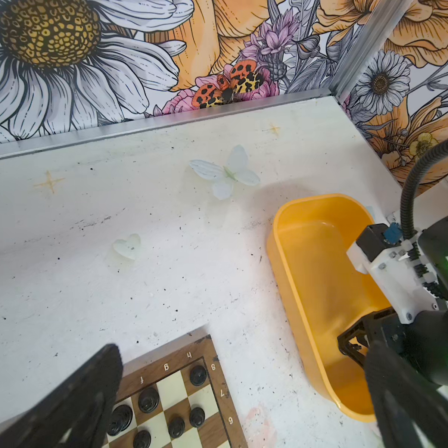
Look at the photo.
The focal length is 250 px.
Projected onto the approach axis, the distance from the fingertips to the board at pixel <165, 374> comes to 4.3 inches.
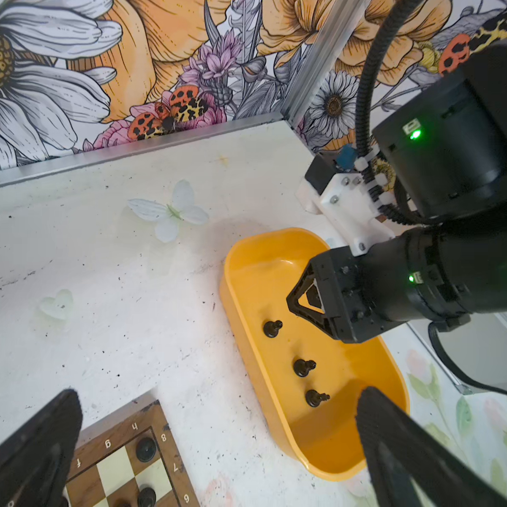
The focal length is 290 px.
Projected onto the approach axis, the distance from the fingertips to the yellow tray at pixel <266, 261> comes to 11.9 inches.
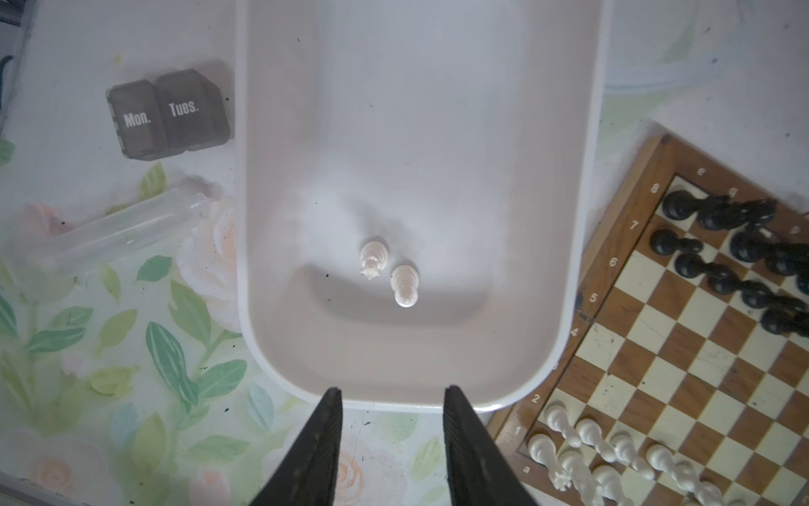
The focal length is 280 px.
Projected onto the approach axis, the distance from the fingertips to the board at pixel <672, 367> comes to 3.0 inches.
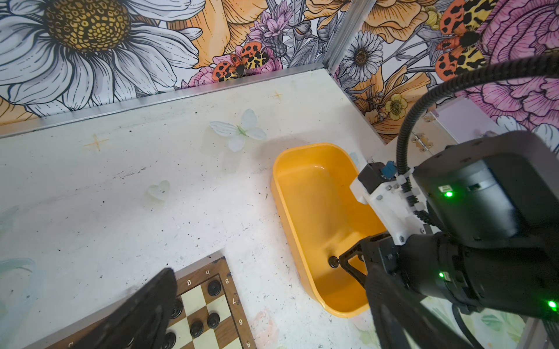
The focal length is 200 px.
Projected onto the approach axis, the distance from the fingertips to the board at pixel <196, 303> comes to 3.9 inches.
